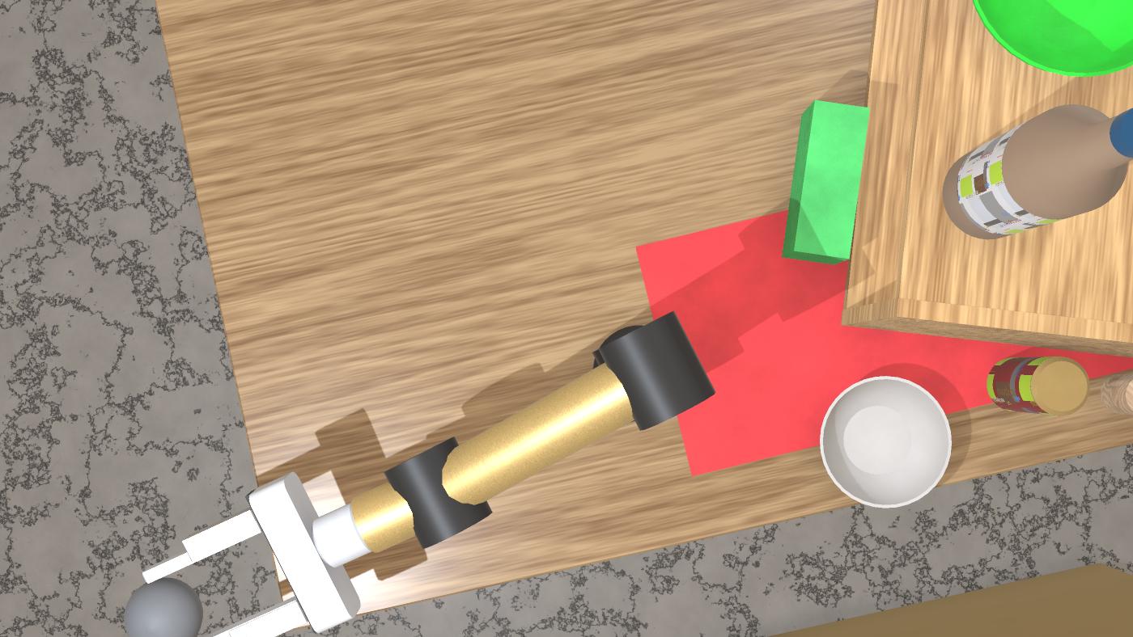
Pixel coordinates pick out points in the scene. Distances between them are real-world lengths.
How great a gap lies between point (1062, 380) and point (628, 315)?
0.410 metres

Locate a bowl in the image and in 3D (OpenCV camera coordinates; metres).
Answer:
[885,441], at (0.316, 0.122, 1.315)

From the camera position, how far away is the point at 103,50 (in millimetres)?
2256

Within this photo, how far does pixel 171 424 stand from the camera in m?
2.233

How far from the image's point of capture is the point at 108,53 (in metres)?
2.256

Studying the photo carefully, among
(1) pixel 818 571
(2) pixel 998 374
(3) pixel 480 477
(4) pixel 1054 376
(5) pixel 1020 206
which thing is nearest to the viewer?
(5) pixel 1020 206

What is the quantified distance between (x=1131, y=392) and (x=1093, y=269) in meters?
0.219

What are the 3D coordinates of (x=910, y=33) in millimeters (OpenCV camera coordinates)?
(340, -283, 1318)

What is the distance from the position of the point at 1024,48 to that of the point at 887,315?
245mm

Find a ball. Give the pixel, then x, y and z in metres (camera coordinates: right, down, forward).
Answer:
(163, 610), at (-0.345, 0.251, 1.140)

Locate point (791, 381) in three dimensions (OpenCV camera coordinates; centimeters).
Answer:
(22.4, 6.2, 132.1)

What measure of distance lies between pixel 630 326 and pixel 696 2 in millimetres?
336

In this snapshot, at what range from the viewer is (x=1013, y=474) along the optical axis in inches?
87.76

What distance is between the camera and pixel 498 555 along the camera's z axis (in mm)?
1316

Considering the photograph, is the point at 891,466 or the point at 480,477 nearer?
the point at 480,477

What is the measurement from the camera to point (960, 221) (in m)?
1.084

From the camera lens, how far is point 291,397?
132.2 centimetres

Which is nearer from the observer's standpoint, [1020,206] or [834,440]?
[1020,206]

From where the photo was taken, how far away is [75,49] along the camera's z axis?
88.84 inches
